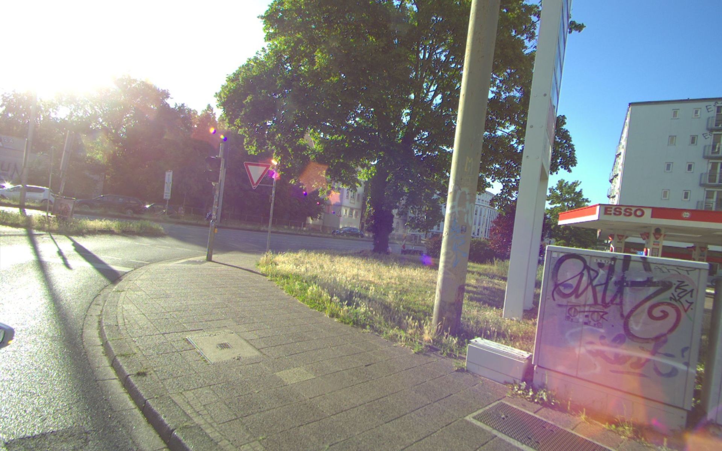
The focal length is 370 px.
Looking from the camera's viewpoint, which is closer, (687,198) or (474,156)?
(474,156)

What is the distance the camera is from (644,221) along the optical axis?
68.8 ft

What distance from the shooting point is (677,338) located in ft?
9.66

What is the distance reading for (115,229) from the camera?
16.1 m

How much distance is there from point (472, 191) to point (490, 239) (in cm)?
1411

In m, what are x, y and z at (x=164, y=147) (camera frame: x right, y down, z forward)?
(-22.89, -9.82, 42.74)

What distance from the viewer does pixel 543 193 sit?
7.59 meters

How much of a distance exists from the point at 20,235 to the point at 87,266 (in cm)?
515

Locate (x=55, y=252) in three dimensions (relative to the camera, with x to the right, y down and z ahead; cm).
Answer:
(-751, 40, 907)

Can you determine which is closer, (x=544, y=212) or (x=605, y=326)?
(x=605, y=326)

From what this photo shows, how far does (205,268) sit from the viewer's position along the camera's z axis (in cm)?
917

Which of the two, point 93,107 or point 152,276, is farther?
point 93,107

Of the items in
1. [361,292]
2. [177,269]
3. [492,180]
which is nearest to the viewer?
[361,292]

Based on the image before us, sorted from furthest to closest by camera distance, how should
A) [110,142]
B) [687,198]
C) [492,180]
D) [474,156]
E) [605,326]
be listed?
1. [110,142]
2. [687,198]
3. [492,180]
4. [474,156]
5. [605,326]

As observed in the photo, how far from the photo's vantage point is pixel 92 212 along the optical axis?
24.0 meters

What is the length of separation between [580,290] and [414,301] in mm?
3567

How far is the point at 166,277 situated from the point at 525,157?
7.06 meters

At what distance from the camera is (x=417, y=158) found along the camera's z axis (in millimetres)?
11975

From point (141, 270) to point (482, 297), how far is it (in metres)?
7.44

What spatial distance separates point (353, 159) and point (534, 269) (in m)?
6.01

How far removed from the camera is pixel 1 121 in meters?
65.2

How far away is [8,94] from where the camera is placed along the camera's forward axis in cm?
6330

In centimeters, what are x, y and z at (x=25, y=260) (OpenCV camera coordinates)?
(-703, 49, 774)
